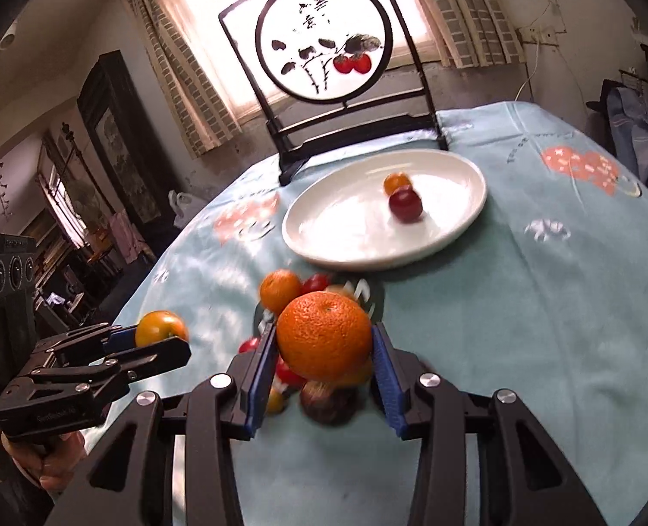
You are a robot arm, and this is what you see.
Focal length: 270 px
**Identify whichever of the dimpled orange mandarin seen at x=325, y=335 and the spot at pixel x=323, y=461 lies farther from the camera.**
spot at pixel x=323, y=461

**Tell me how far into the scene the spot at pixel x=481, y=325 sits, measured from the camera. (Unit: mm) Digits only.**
170

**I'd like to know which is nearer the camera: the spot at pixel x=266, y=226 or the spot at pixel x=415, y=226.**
spot at pixel x=415, y=226

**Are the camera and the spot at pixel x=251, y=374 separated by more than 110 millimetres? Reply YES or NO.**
NO.

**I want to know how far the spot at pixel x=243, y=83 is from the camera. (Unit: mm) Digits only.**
1057

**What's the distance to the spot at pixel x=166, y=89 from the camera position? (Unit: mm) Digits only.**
918

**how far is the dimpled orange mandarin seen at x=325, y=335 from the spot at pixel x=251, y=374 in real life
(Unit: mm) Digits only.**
35

